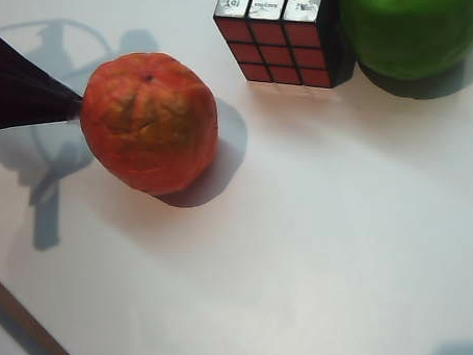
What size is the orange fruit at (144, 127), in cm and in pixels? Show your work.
Physical size ≈ 6.8 cm
Edges: (111, 173), (189, 68)
Apparent size = √((189 − 111)² + (173 − 68)²) = 131 px
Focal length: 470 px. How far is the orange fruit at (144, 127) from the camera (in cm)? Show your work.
Depth = focal length × physical size ÷ apparent size = 470 × 6.8 ÷ 131 = 24.4 cm
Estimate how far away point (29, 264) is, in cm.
31.2
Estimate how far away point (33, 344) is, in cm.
29.8
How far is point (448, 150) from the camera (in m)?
0.257
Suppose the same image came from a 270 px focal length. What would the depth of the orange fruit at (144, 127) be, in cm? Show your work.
Depth = focal length × physical size ÷ apparent size = 270 × 6.8 ÷ 131 = 14.0 cm
